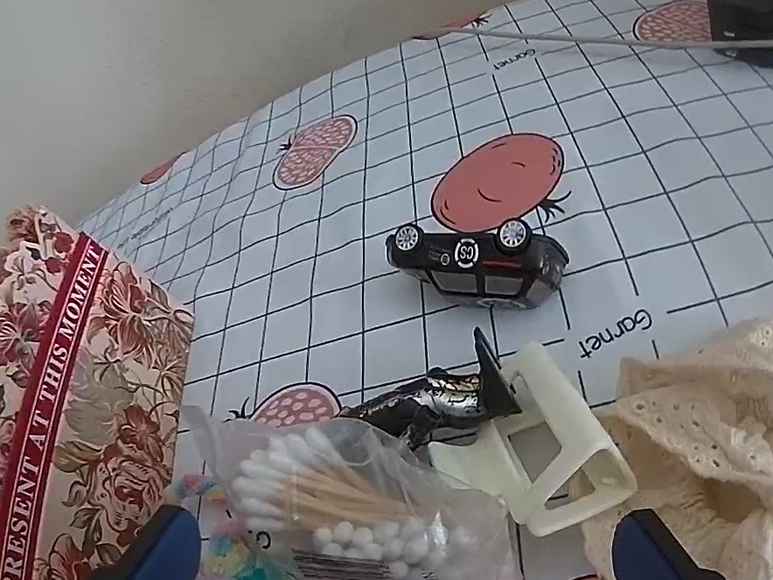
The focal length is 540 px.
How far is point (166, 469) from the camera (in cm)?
24.7
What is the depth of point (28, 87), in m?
0.41
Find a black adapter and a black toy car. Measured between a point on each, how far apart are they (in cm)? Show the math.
Black adapter: at (754, 3), depth ≈ 18.7 cm
Black toy car: at (506, 263), depth ≈ 18.7 cm
Gap across the image ≈ 20.8 cm
Depth gap = 18.7 - 18.7 = 0.0 cm
Total distance = √(gap across the image² + depth gap²) = √(20.8² + 0.0²) = 20.8 cm
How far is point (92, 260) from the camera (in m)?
0.24
